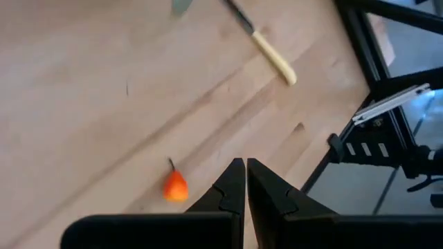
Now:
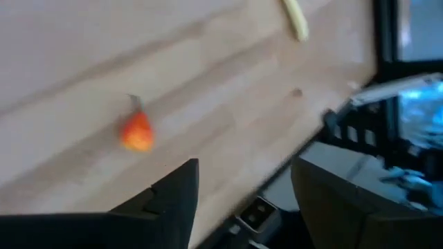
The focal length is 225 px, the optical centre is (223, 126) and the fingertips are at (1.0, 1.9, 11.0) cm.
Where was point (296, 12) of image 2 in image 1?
[282, 65]
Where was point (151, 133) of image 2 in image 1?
[186, 185]
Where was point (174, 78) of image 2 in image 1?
[196, 139]
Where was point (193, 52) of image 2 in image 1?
[207, 116]
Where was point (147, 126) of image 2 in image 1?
[183, 180]
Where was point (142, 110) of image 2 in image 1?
[176, 168]
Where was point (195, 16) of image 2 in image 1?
[205, 88]
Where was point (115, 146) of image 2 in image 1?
[160, 200]
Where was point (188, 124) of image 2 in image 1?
[213, 172]
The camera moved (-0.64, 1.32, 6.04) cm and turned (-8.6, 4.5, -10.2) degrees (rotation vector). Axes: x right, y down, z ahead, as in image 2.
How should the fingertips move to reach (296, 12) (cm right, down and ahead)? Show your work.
Same point in image 1: (282, 65)
Lens distortion: small, but the shift is too small to rely on once the turn is undone
Depth: about 29.2 cm
Right of the camera: about 9.6 cm
Down from the camera: about -15.1 cm
From the fingertips = (right, down, depth) - fingertips = (9.6, -15.1, 29.2) - (1.0, 1.9, 11.0) = (8.6, -17.0, 18.2) cm
Between the fingers? no
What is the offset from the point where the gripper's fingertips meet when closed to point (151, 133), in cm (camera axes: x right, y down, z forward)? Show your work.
Same point in image 1: (186, 185)
Lens distortion: small
With the camera's turn undone = (186, 185) rotated by (8.6, -4.5, 10.2) degrees = (162, 142)
Shift in x = 162 - 151 = 11 px
Pixels from centre = 162 - 223 = -61 px
Depth = (focal length * move right - pixels from centre * move ahead) / shift = (225 * (-0.64) - (-61) * 6.04) / 11 = (-144 - (-368.44)) / 11 = 224.44 / 11 = 20.4 cm
Right of the camera = (x - centre x) * depth / focal length = (151 - 223) * 20.4 / 225 = -6.5 cm
Down from the camera = (y - centre y) * depth / focal length = (133 - 126) * 20.4 / 225 = 0.6 cm
From the fingertips = (right, down, depth) - fingertips = (-6.5, 0.6, 20.4) - (1.0, 1.9, 11.0) = (-7.5, -1.3, 9.4) cm
Between the fingers? no
